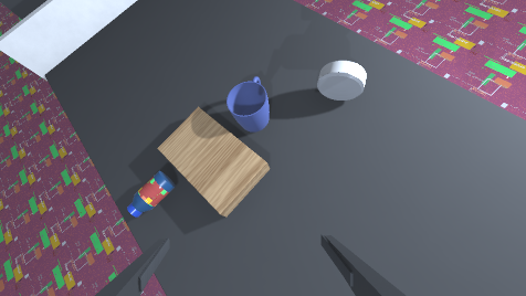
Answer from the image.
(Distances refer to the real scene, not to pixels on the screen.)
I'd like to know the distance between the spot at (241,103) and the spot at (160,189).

24.3 centimeters

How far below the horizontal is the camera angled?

65°

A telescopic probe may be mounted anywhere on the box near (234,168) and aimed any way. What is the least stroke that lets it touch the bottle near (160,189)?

2.9 centimeters

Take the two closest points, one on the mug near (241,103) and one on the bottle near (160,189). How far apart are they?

18.4 centimeters

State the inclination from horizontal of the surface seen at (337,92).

90°

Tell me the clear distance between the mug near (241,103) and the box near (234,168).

2.6 centimeters

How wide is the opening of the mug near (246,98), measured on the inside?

7.5 centimeters

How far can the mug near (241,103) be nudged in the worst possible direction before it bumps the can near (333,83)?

10.1 centimeters

